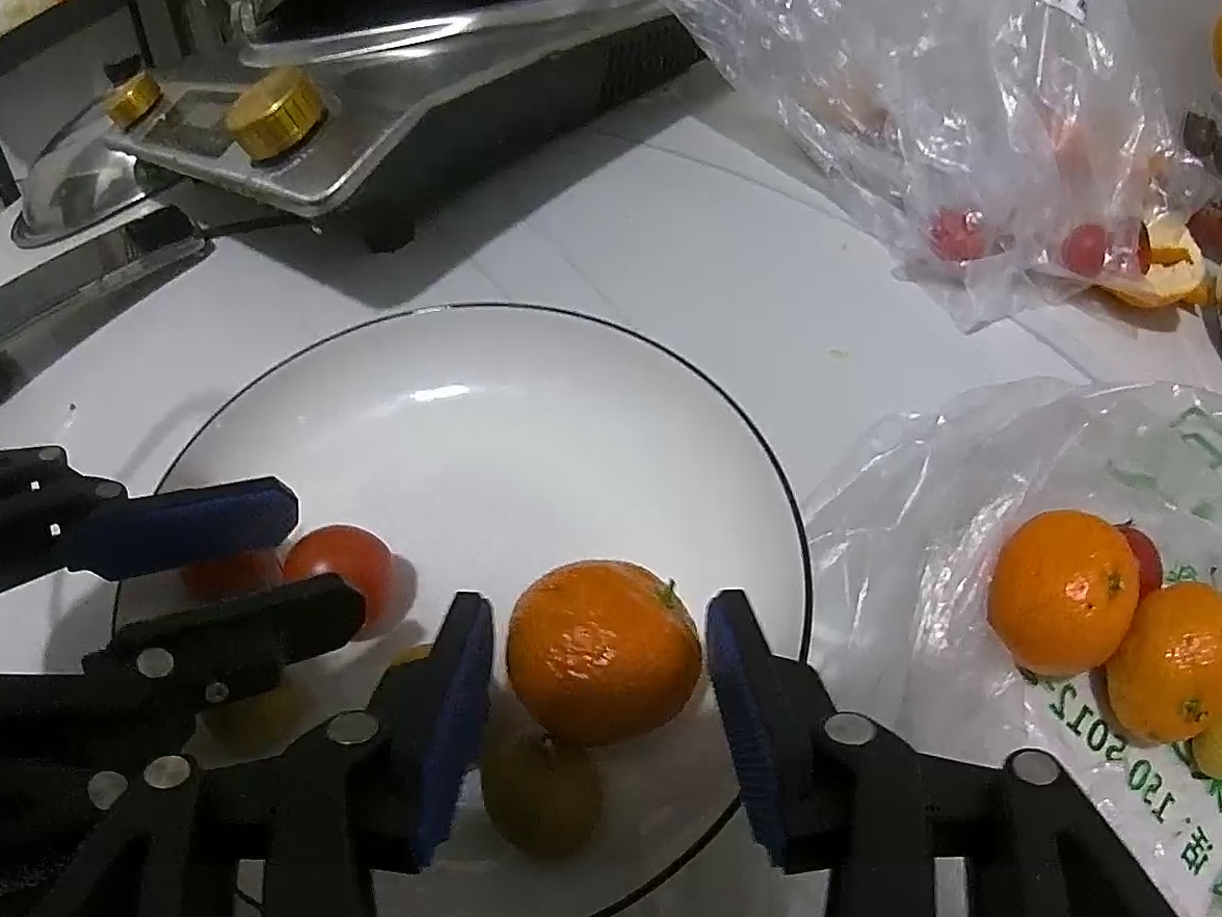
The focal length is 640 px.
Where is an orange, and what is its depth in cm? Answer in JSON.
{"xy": [605, 643], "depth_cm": 11.1}
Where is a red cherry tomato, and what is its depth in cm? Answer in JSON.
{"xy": [339, 549], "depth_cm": 14.0}
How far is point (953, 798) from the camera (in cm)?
6.3
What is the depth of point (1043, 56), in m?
0.195
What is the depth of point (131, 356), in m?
0.246
